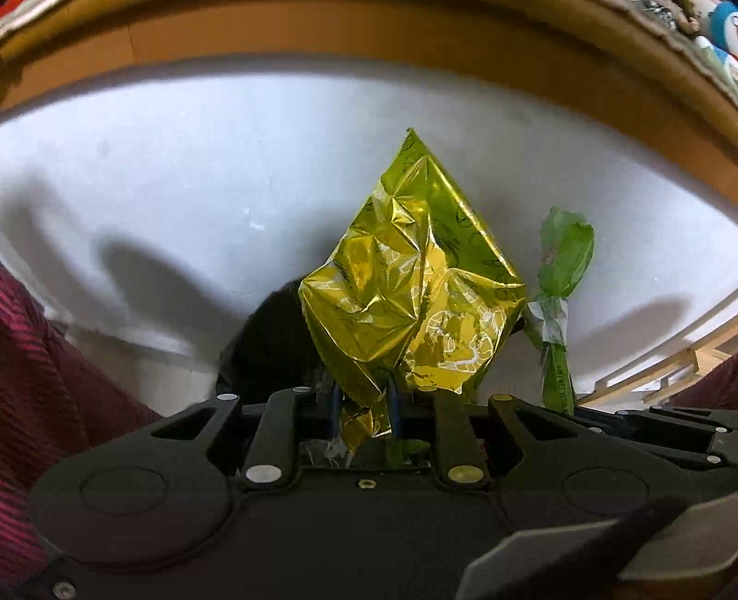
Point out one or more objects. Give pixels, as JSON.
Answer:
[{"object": "gold wrapper", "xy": [415, 296]}, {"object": "black bin", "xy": [268, 351]}]

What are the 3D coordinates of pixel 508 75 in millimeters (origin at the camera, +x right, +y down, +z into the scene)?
(71, -109, 138)

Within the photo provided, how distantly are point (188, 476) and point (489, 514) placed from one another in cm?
5.6

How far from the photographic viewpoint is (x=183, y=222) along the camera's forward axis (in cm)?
29.0

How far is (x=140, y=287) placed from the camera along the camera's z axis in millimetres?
397

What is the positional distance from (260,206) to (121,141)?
138mm

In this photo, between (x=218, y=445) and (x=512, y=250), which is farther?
(x=512, y=250)

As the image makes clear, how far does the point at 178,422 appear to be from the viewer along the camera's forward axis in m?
0.074

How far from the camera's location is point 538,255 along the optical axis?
0.286m

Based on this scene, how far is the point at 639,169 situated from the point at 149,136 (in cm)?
37.4

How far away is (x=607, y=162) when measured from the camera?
19.1 centimetres

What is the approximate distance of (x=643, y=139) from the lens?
0.146 m

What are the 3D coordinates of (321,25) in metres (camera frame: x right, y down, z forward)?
(-0.021, -0.124, 0.125)

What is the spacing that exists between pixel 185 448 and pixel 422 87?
0.666 feet

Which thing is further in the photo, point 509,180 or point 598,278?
point 598,278

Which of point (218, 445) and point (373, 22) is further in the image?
point (373, 22)

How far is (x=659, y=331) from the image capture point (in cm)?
37.6

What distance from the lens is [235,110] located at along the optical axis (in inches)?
7.62
